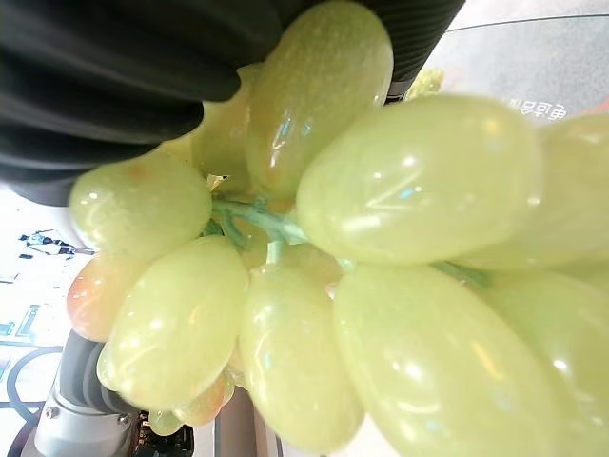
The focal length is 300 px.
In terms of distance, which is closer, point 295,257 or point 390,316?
point 390,316

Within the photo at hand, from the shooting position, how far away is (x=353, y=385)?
6.2cm

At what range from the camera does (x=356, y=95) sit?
60 mm

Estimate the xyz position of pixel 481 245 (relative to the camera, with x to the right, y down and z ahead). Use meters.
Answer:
(0.033, 0.000, 0.053)

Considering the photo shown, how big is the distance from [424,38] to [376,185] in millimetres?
34

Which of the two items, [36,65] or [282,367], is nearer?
[36,65]

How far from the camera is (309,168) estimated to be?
0.204 feet

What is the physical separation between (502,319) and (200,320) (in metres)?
0.063

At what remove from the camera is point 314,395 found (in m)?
0.063

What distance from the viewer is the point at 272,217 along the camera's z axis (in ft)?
0.244

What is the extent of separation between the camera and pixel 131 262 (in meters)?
0.079

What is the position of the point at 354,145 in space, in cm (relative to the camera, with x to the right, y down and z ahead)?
(1.1, -1.8, 5.5)

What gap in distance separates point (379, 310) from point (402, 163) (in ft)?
0.091

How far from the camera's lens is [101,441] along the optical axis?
15.8cm

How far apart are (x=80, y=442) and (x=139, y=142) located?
17.3 centimetres

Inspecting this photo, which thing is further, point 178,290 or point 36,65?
point 178,290

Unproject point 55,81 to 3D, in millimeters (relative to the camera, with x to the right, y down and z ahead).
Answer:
(-32, -22, 41)

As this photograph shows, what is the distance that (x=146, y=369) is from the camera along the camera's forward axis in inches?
2.64

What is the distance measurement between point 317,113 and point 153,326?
57mm

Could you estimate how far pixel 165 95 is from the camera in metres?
0.053
